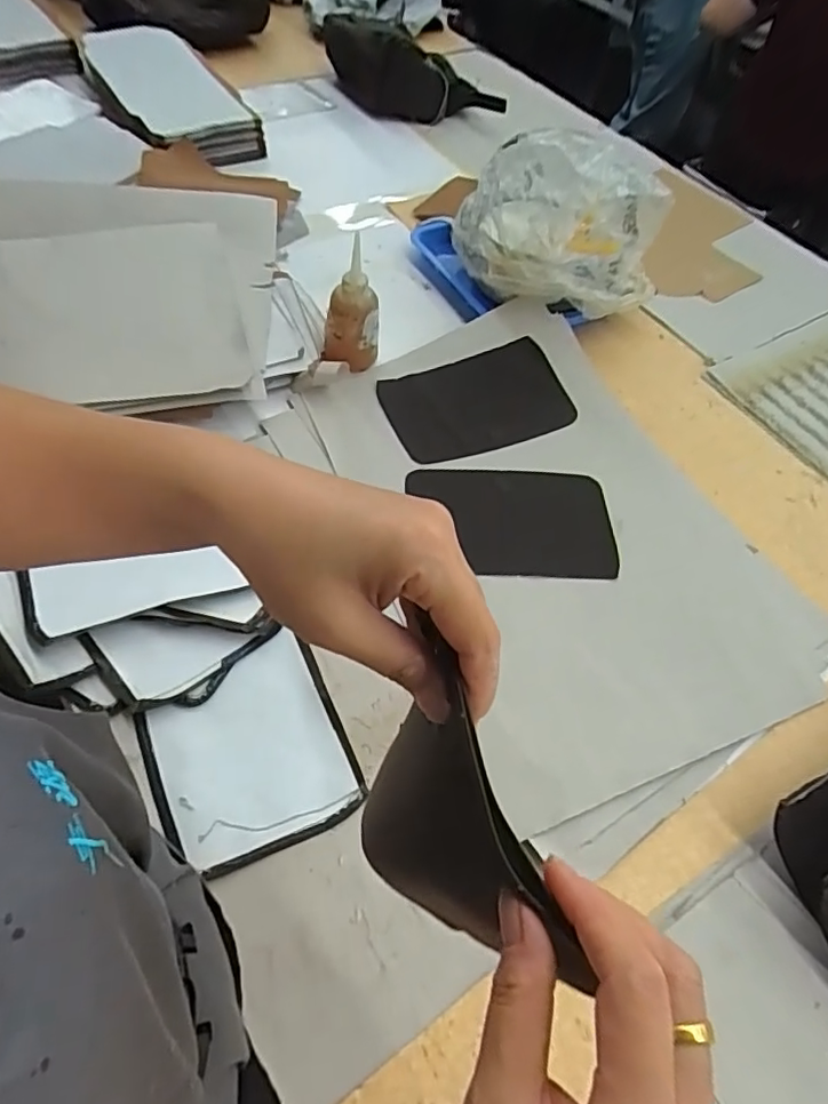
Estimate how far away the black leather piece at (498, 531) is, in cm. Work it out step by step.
Opposite edges: (404, 490), (604, 496)
Physical size ≈ 21.7 cm
Size in the image = √((604 - 404)² + (496 - 490)²) = 200 px
Focal length ≈ 640 px
Depth = focal length · physical size / size in the image = 640 · 21.7 / 200 = 69.4 cm
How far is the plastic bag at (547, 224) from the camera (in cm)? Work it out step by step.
Opposite edges: (452, 224), (662, 224)
Physical size ≈ 25.7 cm
Size in the image = 662 - 452 = 210 px
Depth = focal length · physical size / size in the image = 640 · 25.7 / 210 = 78.3 cm
